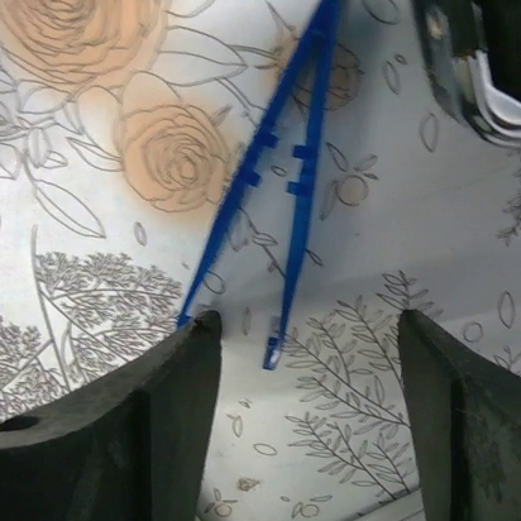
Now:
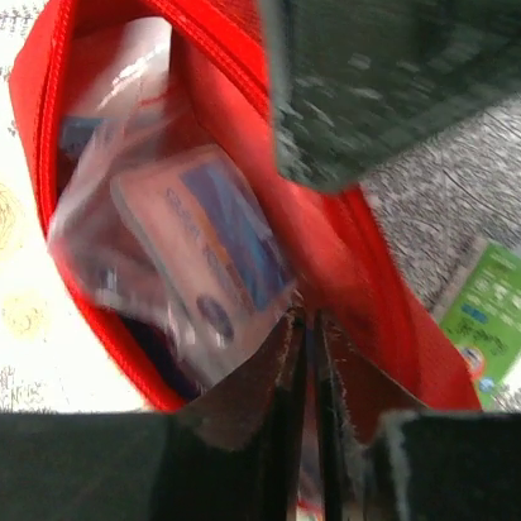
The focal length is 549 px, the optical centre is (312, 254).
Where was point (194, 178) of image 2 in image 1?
out of view
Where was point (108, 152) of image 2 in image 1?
out of view
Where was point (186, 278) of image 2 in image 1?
out of view
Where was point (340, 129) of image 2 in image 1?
moved
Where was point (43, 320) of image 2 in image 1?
out of view
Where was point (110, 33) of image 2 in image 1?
out of view
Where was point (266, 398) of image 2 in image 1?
on the gripper
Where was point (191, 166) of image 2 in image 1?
out of view
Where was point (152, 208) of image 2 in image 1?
out of view
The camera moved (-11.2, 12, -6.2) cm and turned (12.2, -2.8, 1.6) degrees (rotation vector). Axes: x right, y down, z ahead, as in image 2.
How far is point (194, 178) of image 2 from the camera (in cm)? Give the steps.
Match in image 1: out of view, so can't triangulate
Estimated depth ≈ 12.1 cm
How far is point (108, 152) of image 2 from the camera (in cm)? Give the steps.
Match in image 1: out of view, so can't triangulate
Estimated depth ≈ 11.8 cm
